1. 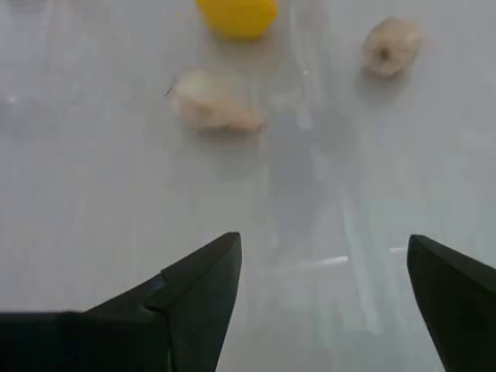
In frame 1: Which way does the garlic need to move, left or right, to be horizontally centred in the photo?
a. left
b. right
a

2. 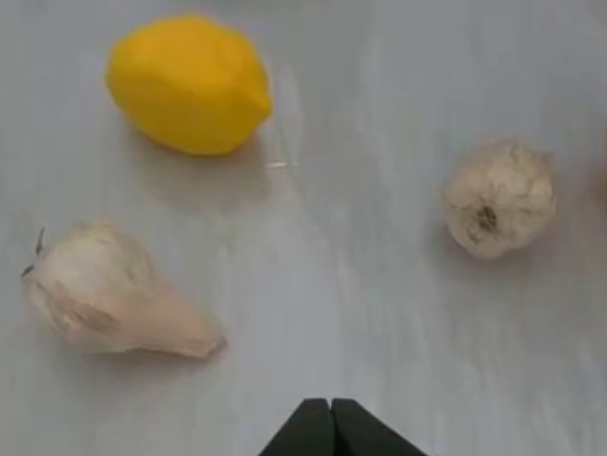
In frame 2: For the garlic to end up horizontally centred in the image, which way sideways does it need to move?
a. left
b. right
b

